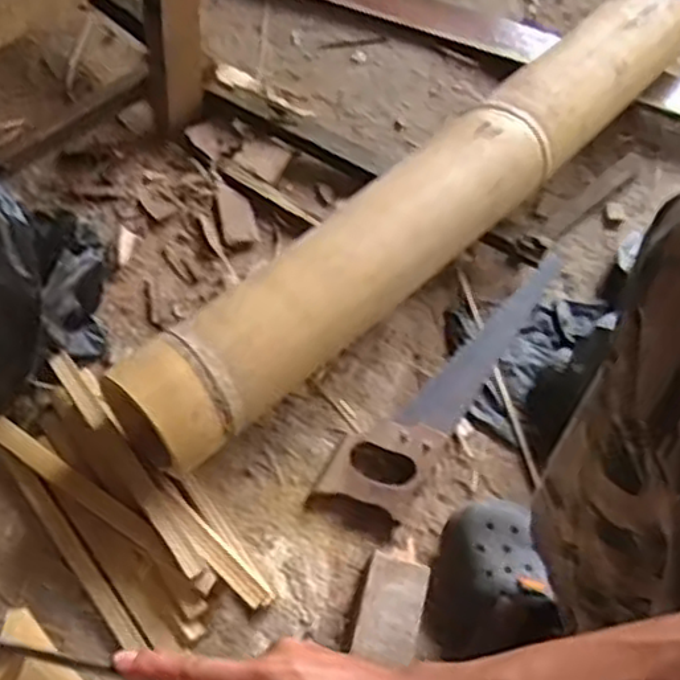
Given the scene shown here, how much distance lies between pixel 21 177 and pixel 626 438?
2.546 ft

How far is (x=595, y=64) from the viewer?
40.56 inches

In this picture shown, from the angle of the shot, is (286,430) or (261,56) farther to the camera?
(261,56)

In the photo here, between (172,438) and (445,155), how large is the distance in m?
0.42

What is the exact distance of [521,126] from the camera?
0.96 metres

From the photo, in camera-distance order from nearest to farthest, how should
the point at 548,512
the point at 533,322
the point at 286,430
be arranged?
the point at 548,512 → the point at 286,430 → the point at 533,322

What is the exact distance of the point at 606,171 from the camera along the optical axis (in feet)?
3.93

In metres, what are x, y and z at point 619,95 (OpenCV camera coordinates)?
(0.337, -0.295, 1.058)

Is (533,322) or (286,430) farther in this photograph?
(533,322)

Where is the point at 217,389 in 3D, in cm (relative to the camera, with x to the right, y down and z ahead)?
(-10.9, 4.4, 73.2)

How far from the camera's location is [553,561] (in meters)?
0.70

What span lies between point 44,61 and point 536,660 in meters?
1.00

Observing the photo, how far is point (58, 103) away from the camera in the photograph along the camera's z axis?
3.522ft

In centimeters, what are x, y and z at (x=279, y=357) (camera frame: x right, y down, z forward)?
(-5.6, 1.7, 76.1)

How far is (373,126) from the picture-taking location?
1.11m

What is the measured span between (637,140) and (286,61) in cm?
50.1

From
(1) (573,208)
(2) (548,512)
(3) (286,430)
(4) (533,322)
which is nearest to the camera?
(2) (548,512)

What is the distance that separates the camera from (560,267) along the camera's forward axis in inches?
41.96

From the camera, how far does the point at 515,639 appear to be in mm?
744

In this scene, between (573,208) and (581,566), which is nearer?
(581,566)

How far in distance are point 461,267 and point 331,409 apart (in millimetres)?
265

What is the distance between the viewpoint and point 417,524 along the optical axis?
0.86m

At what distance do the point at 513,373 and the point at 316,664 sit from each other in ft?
1.84
